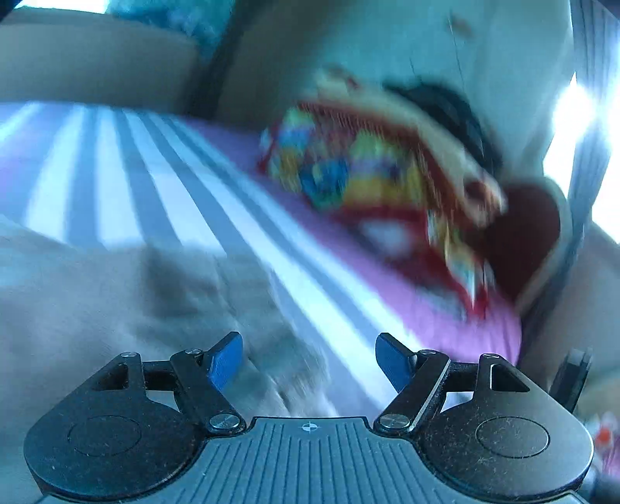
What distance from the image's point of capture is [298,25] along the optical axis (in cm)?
156.2

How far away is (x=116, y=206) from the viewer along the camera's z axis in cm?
34.4

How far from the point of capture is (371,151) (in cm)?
68.6

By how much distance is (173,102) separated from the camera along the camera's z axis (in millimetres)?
1520

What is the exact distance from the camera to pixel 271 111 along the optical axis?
1.757 meters

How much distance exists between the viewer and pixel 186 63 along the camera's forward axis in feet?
4.620

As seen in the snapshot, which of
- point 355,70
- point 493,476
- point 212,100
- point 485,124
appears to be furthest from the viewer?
point 212,100

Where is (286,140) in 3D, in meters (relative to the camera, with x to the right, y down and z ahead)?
(-0.073, -0.402, 0.858)

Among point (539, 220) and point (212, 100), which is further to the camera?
point (212, 100)

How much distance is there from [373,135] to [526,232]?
2.406 feet

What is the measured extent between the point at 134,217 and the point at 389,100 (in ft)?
2.206

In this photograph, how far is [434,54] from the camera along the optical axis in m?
1.079

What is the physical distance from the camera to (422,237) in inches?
24.02

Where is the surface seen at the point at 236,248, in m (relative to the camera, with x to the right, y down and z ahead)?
(-0.102, -0.029, 0.401)

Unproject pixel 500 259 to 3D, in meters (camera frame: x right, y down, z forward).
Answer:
(0.729, -0.034, 0.949)

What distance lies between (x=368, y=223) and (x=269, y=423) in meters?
0.633

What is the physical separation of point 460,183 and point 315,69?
1.463 m

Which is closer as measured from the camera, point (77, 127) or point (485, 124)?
point (77, 127)

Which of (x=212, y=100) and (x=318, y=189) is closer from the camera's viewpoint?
(x=318, y=189)

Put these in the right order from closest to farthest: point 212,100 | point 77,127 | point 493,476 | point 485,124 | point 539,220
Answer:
point 493,476
point 77,127
point 539,220
point 485,124
point 212,100

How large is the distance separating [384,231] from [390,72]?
115.8cm

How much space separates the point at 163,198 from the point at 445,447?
18.95 inches

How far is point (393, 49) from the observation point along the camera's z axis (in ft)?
3.962
